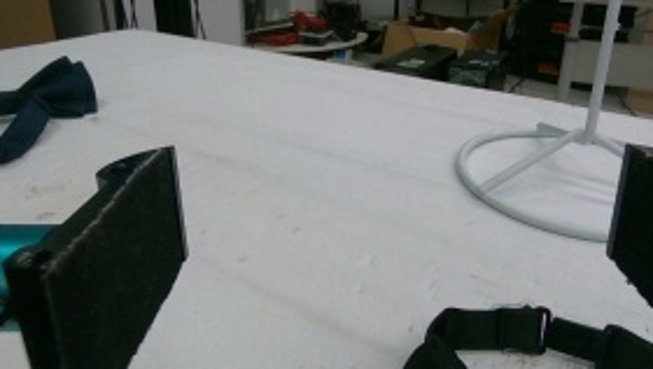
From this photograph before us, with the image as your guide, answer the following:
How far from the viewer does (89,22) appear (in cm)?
216.1

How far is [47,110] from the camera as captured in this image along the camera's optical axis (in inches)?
14.63

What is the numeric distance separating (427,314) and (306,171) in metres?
0.133

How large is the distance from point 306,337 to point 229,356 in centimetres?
2.7

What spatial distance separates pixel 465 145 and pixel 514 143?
0.041 meters

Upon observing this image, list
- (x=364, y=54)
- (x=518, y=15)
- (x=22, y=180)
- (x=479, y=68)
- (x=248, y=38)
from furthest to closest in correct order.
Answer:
(x=364, y=54)
(x=248, y=38)
(x=518, y=15)
(x=479, y=68)
(x=22, y=180)

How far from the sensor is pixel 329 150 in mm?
332

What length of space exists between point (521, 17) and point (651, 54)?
41.74 inches

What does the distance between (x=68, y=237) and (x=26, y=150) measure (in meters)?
0.317

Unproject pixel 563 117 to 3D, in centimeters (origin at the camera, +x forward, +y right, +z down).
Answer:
(38.2, 18.3, -5.1)

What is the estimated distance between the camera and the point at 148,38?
0.657 meters

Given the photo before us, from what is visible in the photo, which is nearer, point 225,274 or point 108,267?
point 108,267

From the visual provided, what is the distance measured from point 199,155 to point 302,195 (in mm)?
86

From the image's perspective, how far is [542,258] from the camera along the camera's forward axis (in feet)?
0.737

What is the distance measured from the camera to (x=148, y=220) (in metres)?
0.082

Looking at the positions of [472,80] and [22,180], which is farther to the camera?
[472,80]

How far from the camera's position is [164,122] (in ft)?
1.238

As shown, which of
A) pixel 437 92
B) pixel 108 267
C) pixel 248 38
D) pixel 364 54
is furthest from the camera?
pixel 364 54

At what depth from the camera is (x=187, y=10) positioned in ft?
4.777

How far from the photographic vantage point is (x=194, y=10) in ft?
5.039

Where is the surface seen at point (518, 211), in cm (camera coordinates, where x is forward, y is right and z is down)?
(25.4, 9.7, 1.3)

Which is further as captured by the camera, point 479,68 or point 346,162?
point 479,68

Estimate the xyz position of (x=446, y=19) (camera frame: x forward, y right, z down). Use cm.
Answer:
(277.4, 67.6, -92.5)
